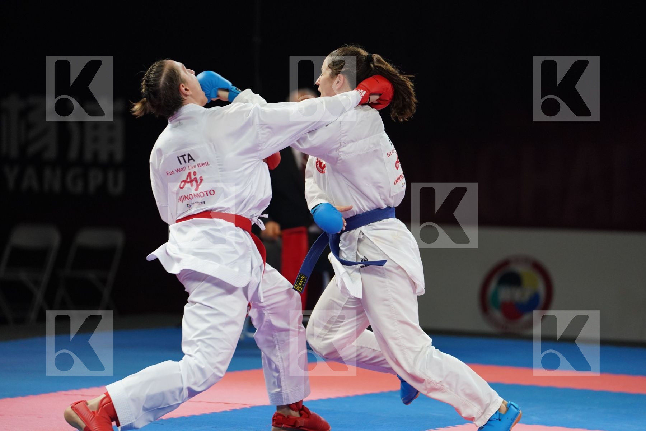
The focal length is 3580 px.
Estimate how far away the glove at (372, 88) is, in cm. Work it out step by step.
Endpoints: (356, 89), (393, 89)
Physical size ≈ 14.2 cm
Apparent size = 393 - 356 = 37 px
Distance from the camera = focal length * physical size / apparent size = 3580 * 14.2 / 37 = 1373.9 cm
